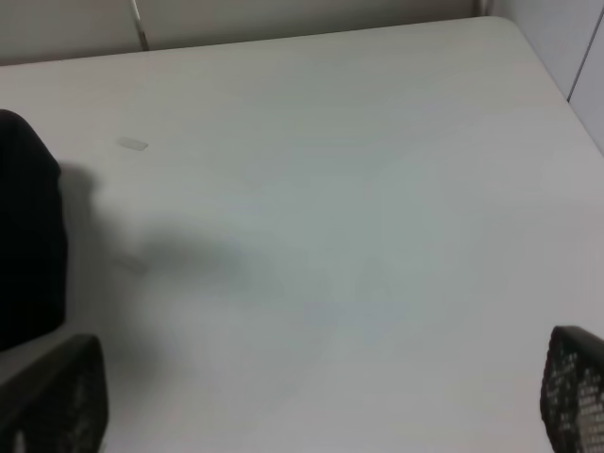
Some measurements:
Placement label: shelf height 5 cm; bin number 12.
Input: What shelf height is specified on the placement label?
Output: The specified shelf height is 5 cm.
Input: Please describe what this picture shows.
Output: The picture shows a mostly bare, pale, smooth surface with a black object partly visible at the left edge and dark, textured gripper fingers at the lower corners.
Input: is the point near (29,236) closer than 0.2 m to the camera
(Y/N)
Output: N
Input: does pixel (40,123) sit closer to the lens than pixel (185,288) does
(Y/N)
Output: N
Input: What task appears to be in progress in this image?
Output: The gripper appears to be open above a mostly empty pale surface, but the specific task cannot be determined from this image.
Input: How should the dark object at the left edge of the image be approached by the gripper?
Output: It should be approached slowly, because only part of it is in view.
